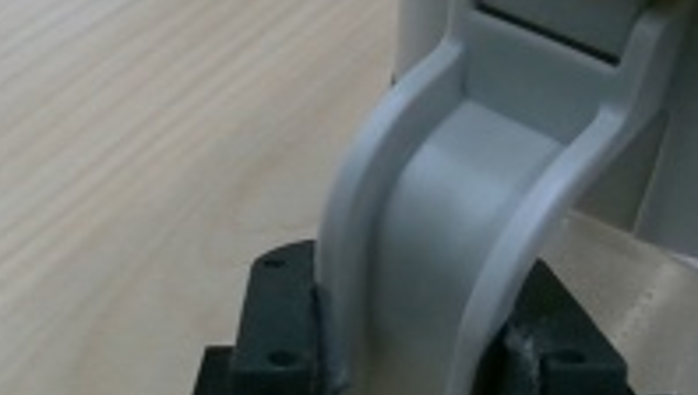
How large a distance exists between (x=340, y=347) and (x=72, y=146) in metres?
0.158

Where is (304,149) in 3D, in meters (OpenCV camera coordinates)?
(-0.012, -0.013, 0.216)

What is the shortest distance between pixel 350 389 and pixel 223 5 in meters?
0.203

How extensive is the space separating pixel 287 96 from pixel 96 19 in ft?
0.263

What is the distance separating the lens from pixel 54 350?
0.559 feet

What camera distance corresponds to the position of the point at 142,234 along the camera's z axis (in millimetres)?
195

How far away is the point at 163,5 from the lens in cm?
26.8

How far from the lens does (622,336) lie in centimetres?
17.1

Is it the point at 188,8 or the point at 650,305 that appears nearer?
the point at 650,305

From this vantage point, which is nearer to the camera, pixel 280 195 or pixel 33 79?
pixel 280 195

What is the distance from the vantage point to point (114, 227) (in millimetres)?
196

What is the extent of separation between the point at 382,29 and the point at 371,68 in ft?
0.070

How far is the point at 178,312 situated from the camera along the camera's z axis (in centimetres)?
17.8

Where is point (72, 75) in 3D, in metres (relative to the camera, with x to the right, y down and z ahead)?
(-0.087, -0.038, 0.242)

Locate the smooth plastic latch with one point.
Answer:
[431, 305]

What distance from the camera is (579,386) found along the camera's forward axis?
7.3 centimetres

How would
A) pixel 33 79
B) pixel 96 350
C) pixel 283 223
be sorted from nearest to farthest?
pixel 96 350 → pixel 283 223 → pixel 33 79

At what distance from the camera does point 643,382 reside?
0.532ft
